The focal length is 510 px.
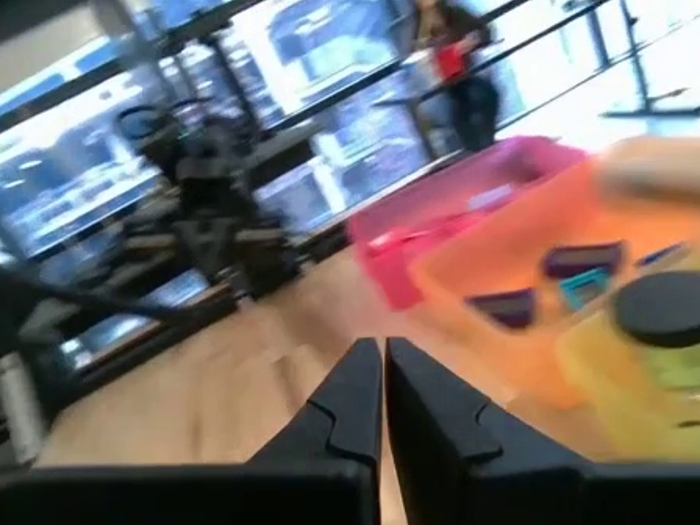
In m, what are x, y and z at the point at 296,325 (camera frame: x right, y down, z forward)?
(-0.063, 0.073, 0.583)

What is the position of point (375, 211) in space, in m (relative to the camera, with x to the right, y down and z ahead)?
(0.034, -0.067, 0.672)

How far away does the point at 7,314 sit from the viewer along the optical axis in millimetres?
684

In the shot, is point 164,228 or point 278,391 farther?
point 164,228

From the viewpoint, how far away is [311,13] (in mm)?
2670

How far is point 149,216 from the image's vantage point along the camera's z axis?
0.577m

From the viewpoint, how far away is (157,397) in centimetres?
56.5

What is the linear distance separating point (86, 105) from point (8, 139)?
0.432m

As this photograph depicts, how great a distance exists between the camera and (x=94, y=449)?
52.0 centimetres

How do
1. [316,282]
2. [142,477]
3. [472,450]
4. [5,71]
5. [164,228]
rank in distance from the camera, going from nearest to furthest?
1. [142,477]
2. [472,450]
3. [164,228]
4. [316,282]
5. [5,71]

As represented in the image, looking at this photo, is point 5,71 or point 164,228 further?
point 5,71

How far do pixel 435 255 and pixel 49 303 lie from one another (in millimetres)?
561

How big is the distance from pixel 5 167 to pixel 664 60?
3.512 meters

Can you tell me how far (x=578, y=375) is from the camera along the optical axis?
0.279 metres

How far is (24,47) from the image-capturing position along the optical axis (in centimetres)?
247.9

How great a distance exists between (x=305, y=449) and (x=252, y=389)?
45.6 centimetres

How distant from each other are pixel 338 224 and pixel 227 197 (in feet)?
0.815

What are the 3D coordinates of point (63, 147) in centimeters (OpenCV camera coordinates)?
(-148.6, -59.5, 257.0)

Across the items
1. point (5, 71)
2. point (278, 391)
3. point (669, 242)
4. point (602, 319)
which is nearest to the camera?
point (602, 319)

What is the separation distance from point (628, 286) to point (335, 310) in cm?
37.7

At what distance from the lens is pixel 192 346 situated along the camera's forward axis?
65.6 cm

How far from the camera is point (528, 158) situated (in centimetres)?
63.6

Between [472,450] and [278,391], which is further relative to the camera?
[278,391]
